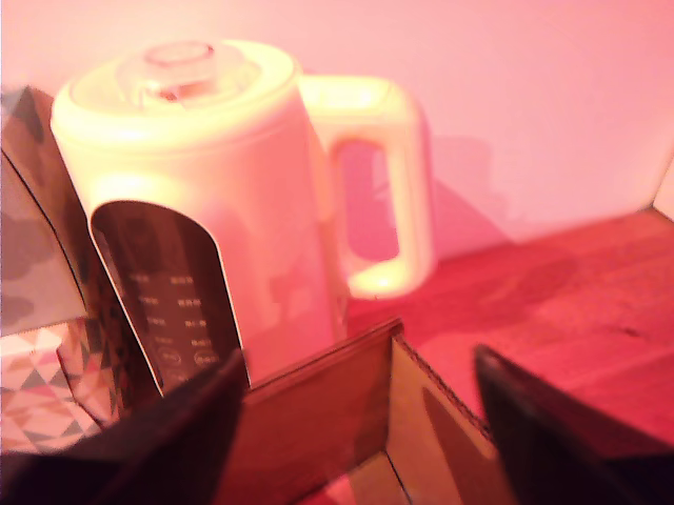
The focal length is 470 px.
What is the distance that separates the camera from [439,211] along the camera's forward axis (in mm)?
492

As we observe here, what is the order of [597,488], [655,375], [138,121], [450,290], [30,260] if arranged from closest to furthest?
[597,488]
[138,121]
[30,260]
[655,375]
[450,290]

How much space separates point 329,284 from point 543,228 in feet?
1.095

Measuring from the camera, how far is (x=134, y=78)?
0.264m

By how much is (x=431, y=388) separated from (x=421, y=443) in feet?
0.163

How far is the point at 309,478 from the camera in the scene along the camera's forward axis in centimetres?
28.5

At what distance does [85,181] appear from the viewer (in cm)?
24.3

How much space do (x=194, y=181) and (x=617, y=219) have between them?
1.708 feet

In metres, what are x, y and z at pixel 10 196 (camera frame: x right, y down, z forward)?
(-0.181, -0.033, 0.262)

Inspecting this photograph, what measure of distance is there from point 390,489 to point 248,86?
0.822ft

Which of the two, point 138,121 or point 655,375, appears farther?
point 655,375

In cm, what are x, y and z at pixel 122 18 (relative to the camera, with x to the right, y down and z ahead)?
(-14.2, -15.6, 31.3)

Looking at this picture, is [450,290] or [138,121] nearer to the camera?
[138,121]

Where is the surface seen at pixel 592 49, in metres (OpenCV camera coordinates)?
(0.226, -0.186, 0.429)

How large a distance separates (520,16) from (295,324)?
0.309m

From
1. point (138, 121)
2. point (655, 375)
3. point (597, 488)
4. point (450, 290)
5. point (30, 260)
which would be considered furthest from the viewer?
point (450, 290)

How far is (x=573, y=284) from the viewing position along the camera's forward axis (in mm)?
485

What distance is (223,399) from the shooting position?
109mm

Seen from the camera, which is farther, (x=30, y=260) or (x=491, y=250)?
(x=491, y=250)

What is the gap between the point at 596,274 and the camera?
496 millimetres

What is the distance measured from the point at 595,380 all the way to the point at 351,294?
0.738 ft

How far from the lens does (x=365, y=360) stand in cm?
23.9

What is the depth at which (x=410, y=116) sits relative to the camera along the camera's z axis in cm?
25.2
